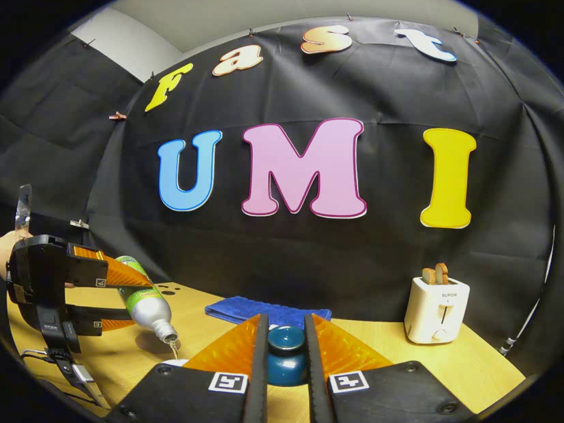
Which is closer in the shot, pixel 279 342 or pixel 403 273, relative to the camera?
pixel 279 342

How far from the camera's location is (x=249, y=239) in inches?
27.44

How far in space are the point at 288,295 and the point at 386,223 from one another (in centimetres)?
39.9

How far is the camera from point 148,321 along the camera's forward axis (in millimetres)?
204

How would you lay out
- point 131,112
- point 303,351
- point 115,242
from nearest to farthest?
1. point 303,351
2. point 115,242
3. point 131,112

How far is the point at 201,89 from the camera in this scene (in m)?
0.887

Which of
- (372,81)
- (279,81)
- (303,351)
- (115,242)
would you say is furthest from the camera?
(115,242)

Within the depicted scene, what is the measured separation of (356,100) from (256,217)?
0.534m

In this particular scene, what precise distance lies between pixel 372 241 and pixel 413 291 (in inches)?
7.68

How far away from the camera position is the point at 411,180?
1.619ft

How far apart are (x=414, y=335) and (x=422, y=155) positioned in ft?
1.669

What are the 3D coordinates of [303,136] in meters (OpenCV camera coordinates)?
(0.066, -0.261, 0.635)

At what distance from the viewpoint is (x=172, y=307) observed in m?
0.591

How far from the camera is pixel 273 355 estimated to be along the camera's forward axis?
94 millimetres

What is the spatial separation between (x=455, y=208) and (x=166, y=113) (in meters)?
1.336

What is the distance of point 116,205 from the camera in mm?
971

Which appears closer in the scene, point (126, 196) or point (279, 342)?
point (279, 342)

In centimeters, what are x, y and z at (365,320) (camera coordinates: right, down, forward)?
(25.6, 37.7, 56.0)

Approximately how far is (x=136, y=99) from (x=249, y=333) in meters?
1.961

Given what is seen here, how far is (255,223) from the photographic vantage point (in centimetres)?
68.8

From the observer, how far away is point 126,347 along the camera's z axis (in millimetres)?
274

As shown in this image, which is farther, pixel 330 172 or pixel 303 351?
pixel 330 172

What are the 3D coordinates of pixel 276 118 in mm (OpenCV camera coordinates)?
(-20, -360, 683)
